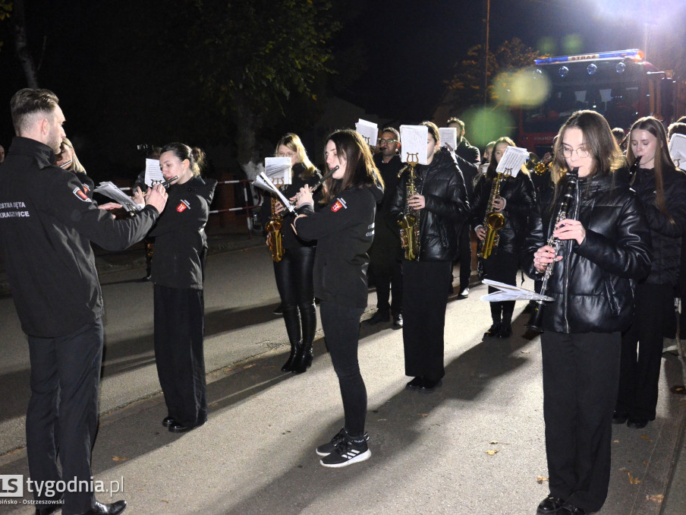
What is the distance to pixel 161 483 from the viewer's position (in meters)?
4.22

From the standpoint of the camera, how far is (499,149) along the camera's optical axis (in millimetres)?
7742

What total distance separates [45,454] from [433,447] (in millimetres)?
2468

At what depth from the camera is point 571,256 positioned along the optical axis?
3549 mm

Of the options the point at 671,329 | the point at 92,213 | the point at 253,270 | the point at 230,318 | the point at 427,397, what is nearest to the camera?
the point at 92,213

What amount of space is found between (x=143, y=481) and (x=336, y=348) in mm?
1461

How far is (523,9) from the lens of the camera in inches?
2147

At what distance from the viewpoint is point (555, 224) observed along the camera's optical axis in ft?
11.7

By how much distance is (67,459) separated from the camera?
12.0 feet

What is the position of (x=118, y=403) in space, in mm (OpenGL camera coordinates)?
(-1864, -1215, -5662)

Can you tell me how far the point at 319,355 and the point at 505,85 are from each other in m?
10.9

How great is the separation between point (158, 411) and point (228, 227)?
13636 millimetres

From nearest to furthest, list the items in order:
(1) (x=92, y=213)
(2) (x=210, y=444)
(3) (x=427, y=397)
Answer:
1. (1) (x=92, y=213)
2. (2) (x=210, y=444)
3. (3) (x=427, y=397)

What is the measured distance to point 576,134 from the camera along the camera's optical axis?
11.6 ft

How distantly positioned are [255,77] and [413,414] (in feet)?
41.5

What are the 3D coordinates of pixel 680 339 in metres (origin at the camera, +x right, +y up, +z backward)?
(3.58, -0.86, -7.15)

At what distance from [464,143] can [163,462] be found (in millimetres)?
6742

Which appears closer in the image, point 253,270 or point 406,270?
point 406,270

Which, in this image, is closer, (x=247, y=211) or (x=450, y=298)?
(x=450, y=298)

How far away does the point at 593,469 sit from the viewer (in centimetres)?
369

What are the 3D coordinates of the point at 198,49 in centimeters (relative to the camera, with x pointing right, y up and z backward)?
(-338, 485, -1590)

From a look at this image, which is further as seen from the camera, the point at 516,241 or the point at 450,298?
the point at 450,298

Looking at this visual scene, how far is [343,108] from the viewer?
42502mm
